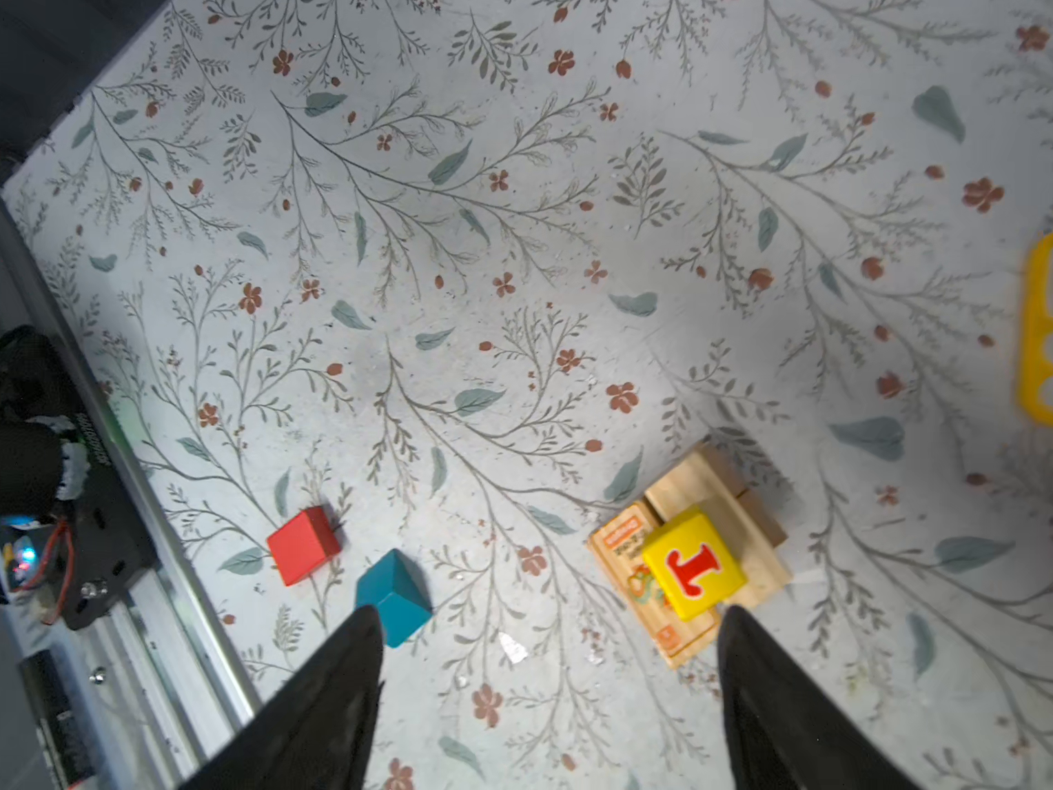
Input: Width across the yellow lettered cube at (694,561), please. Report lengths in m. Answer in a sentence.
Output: A gripper closing on the yellow lettered cube at (694,561) needs an opening of about 0.030 m.
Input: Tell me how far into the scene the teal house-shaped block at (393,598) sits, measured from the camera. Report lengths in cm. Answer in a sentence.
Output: The distance from the camera to the teal house-shaped block at (393,598) is 24.6 cm.
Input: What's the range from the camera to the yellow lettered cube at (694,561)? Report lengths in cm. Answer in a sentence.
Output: The camera sees the yellow lettered cube at (694,561) at a depth of 17.7 cm.
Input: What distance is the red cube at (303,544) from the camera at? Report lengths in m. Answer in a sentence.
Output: Measured from the camera, the red cube at (303,544) is 0.266 m away.
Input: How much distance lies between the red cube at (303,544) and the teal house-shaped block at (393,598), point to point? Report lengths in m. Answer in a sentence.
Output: A string stretched from the red cube at (303,544) to the teal house-shaped block at (393,598) would measure 0.064 m.
